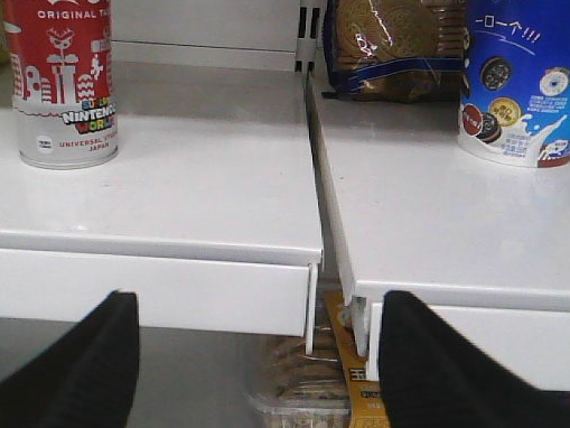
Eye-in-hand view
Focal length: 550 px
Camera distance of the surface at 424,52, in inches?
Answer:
16.1 inches
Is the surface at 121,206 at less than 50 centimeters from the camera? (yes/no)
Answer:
yes
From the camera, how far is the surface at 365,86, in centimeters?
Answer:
41.5 centimeters
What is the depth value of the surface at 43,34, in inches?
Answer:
9.8 inches
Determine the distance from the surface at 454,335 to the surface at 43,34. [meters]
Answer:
0.231 meters
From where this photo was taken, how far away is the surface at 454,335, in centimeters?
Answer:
9.9 centimeters
